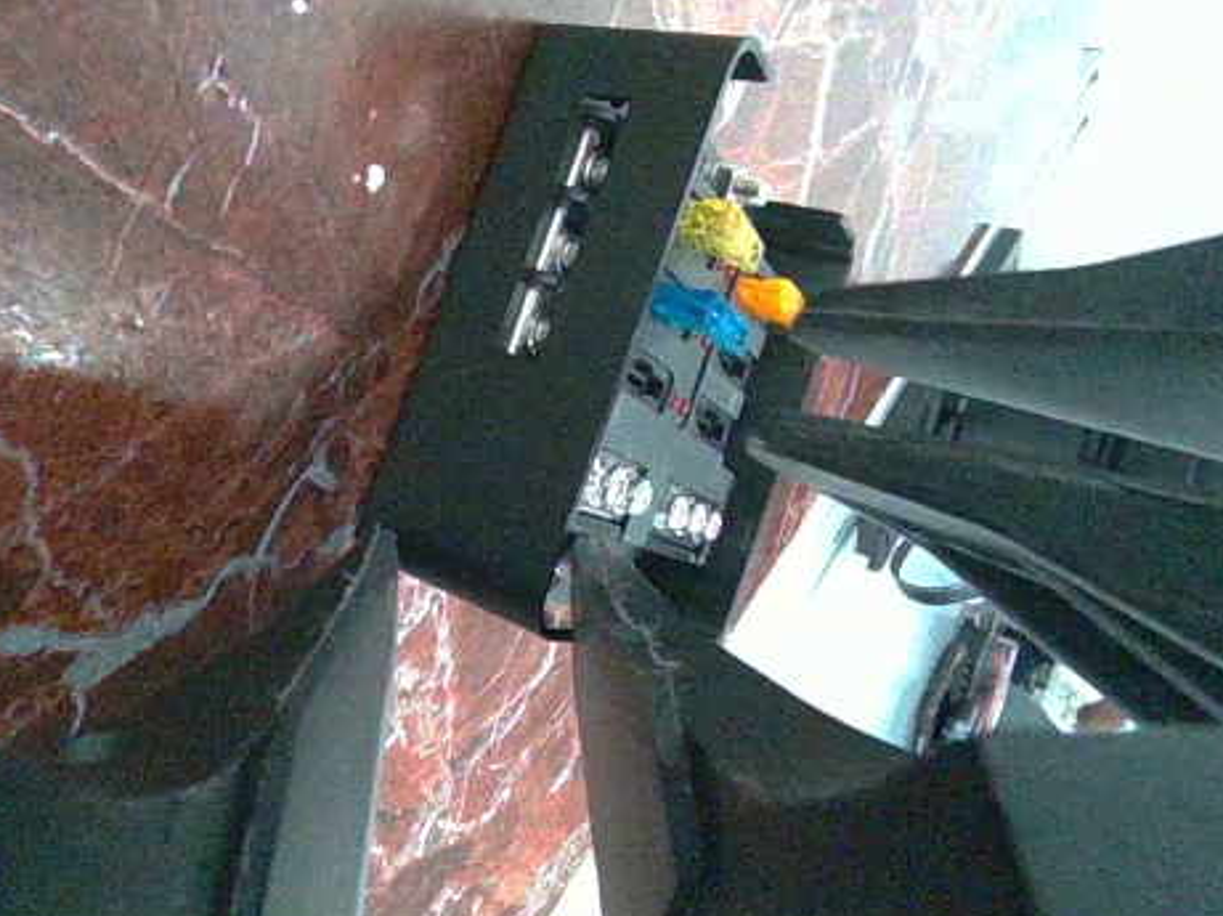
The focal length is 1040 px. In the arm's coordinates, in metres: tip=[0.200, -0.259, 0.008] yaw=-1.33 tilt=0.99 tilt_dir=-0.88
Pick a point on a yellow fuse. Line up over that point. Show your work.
Yellow fuse: at (714, 227)
Spot straight below the gripper: (442, 547)
Gap right in the picture ≈ 0.044 m
Gap up in the picture ≈ 0.040 m
Picture right, in the arm's axes = (cos(yaw), sin(yaw)) = (cos(-1.33), sin(-1.33)) = (0.238, -0.971)
Picture up, in the arm's axes = (-sin(yaw), cos(yaw)) = (0.971, 0.238)
Move = gap right × picture right + gap up × picture up = 0.044 × (0.238, -0.971) + 0.040 × (0.971, 0.238) = (0.049, -0.033) m
Target = tip + move = (0.200, -0.259) + (0.049, -0.033) = (0.249, -0.292) m
Length of the move = √(0.049² + (-0.033)²) = 0.059 m
Lined up before moving (within 0.02 m)? 0.059 ≥ 0.02, so no
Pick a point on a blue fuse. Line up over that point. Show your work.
Blue fuse: at (691, 311)
Spot straight below the gripper: (442, 547)
Gap right in the picture ≈ 0.039 m
Gap up in the picture ≈ 0.028 m
Picture right, in the arm's axes = (cos(yaw), sin(yaw)) = (cos(-1.33), sin(-1.33)) = (0.238, -0.971)
Picture up, in the arm's axes = (-sin(yaw), cos(yaw)) = (0.971, 0.238)
Move = gap right × picture right + gap up × picture up = 0.039 × (0.238, -0.971) + 0.028 × (0.971, 0.238) = (0.036, -0.031) m
Target = tip + move = (0.200, -0.259) + (0.036, -0.031) = (0.236, -0.290) m
Length of the move = √(0.036² + (-0.031)²) = 0.048 m
Lined up before moving (within 0.02 m)? 0.048 ≥ 0.02, so no
